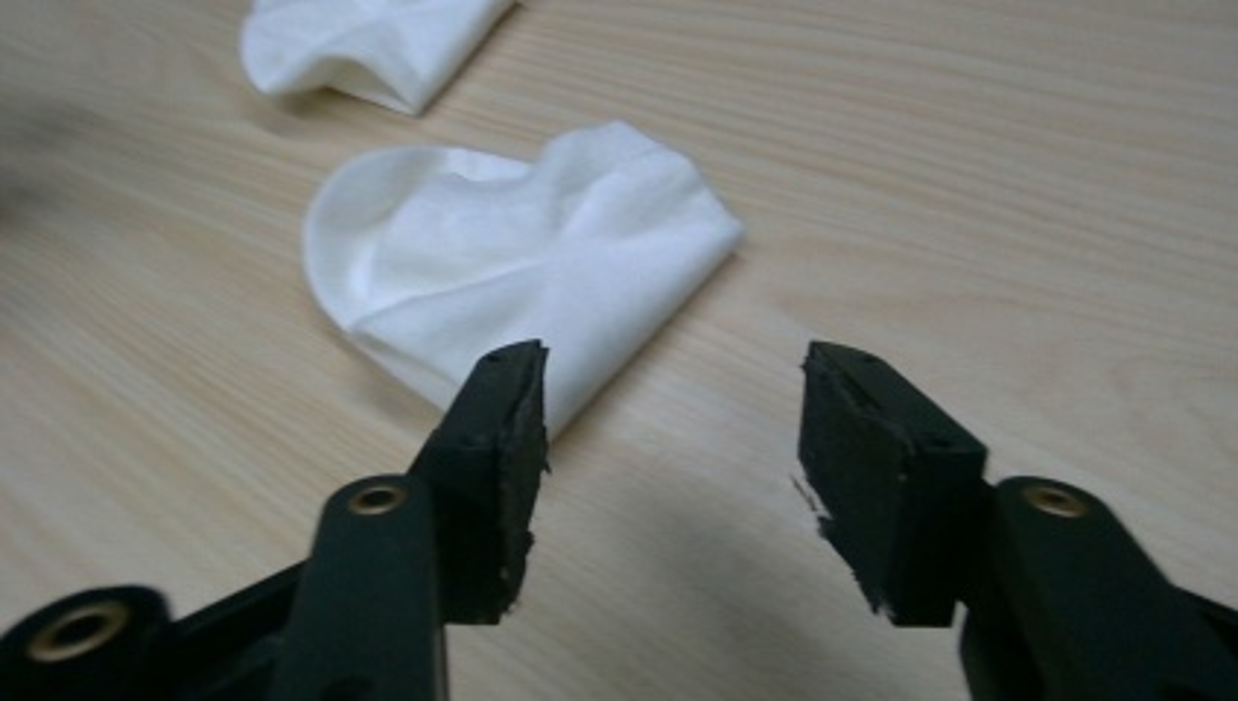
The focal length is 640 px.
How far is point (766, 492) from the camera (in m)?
0.135
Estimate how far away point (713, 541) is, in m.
0.130
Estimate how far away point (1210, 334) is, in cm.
14.5
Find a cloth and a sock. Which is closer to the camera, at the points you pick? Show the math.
Cloth: pixel (556, 287), depth ≈ 15.0 cm
Sock: pixel (372, 45), depth ≈ 21.2 cm
Depths: 15.0 < 21.2
Closer: cloth
